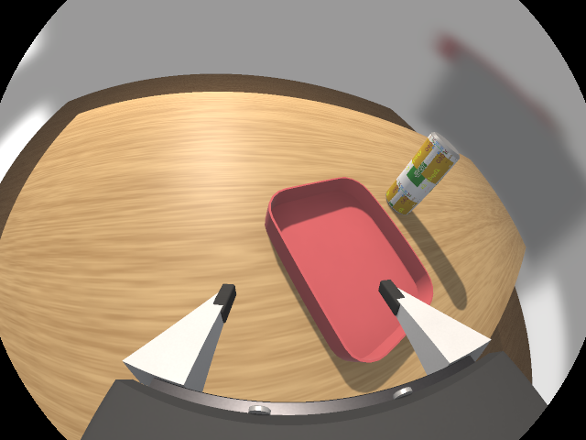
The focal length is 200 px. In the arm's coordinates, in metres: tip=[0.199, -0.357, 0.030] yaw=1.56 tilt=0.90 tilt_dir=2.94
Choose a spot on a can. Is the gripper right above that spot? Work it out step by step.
Can: pixel (422, 173)
Spot straight below the gripper: (279, 313)
Gap right in the image ~ 0.172 m
Gap up in the image ~ 0.151 m
Image right, in the arm's axes = (cos(yaw), sin(yaw)) = (cos(1.56), sin(1.56)) = (0.011, 1.000)
Image up, in the arm's axes = (-sin(yaw), cos(yaw)) = (-1.000, 0.011)
Move = gap right * image right + gap up * image up = 0.172 * (0.011, 1.000) + 0.151 * (-1.000, 0.011) = (-0.149, 0.174) m
Goal = tip + move = (0.199, -0.357) + (-0.149, 0.174) = (0.050, -0.183) m
Distance to move = sqrt((-0.149)**2 + 0.174**2) = 0.229 m
Lined up (within 0.02 m)? 0.229 >= 0.02, so no
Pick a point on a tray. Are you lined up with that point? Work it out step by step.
Tray: pixel (345, 263)
Spot straight below the gripper: (279, 313)
Gap right in the image ~ 0.070 m
Gap up in the image ~ 0.053 m
Image right, in the arm's axes = (cos(yaw), sin(yaw)) = (cos(1.56), sin(1.56)) = (0.011, 1.000)
Image up, in the arm's axes = (-sin(yaw), cos(yaw)) = (-1.000, 0.011)
Move = gap right * image right + gap up * image up = 0.070 * (0.011, 1.000) + 0.053 * (-1.000, 0.011) = (-0.052, 0.071) m
Goal = tip + move = (0.199, -0.357) + (-0.052, 0.071) = (0.147, -0.286) m
Distance to move = sqrt((-0.052)**2 + 0.071**2) = 0.088 m
Lined up (within 0.02 m)? 0.088 >= 0.02, so no
